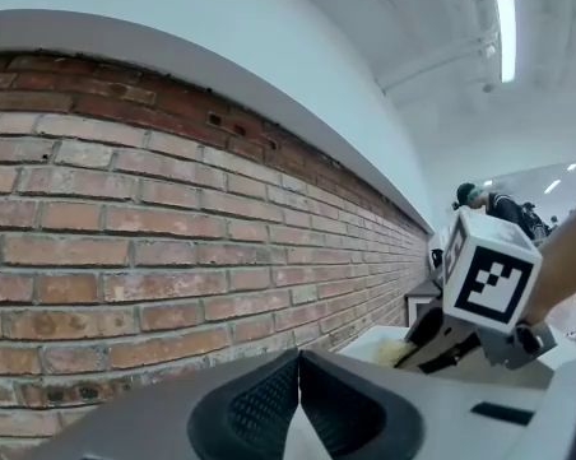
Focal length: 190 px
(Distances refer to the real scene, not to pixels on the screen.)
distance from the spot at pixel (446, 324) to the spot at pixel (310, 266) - 468 mm
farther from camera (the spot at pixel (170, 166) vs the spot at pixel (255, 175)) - the spot at pixel (255, 175)
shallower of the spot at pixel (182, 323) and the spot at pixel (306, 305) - the spot at pixel (182, 323)
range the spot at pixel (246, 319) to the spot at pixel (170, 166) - 377 mm
